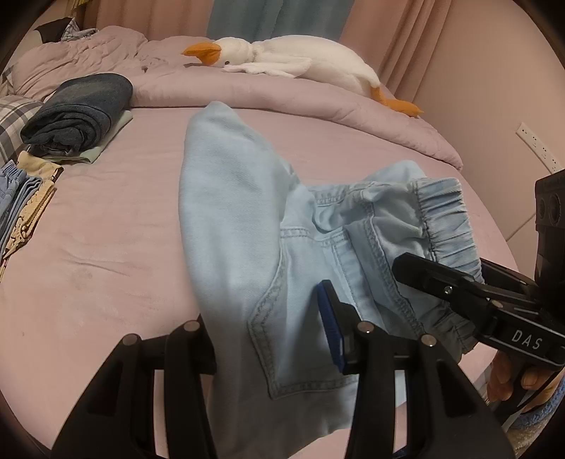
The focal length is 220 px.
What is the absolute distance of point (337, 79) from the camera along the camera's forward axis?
21.61 inches

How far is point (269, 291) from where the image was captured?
11.3 cm

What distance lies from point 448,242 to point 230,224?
16.8cm

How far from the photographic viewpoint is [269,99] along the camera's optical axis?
1.409ft

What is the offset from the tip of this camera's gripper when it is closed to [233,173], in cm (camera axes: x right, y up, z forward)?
(-3.3, 7.5, 1.1)

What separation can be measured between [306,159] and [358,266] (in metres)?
0.243

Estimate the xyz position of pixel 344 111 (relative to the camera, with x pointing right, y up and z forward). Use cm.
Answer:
(16.0, 30.9, 48.0)

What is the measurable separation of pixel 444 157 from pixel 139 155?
92.1cm

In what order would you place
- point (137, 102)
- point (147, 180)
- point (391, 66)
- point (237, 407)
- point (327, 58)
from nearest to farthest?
1. point (237, 407)
2. point (147, 180)
3. point (137, 102)
4. point (327, 58)
5. point (391, 66)

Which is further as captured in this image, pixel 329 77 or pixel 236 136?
pixel 329 77

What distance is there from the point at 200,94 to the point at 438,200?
47.9cm

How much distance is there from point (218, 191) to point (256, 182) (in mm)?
27

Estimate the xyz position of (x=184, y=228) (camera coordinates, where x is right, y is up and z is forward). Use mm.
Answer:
(-59, 2, 122)

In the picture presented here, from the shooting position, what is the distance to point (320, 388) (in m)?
0.108

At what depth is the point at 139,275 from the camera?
0.175 metres

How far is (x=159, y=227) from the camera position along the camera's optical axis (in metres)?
0.212

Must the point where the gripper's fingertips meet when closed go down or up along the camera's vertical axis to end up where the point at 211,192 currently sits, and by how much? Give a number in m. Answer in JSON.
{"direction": "up", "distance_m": 0.060}

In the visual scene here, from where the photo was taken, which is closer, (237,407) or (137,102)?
(237,407)

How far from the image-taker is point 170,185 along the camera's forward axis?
254 millimetres

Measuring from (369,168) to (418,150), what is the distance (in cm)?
35.8

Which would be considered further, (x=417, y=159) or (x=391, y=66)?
(x=391, y=66)

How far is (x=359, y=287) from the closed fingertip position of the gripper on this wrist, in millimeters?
77

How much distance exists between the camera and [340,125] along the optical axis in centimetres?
51.0

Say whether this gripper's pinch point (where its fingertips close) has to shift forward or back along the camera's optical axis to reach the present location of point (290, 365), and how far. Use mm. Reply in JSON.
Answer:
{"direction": "back", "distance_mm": 21}

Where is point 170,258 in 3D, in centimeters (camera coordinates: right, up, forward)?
(-11.2, -2.7, 19.6)

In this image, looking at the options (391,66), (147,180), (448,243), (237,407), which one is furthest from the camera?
(391,66)

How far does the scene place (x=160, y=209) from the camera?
22.7cm
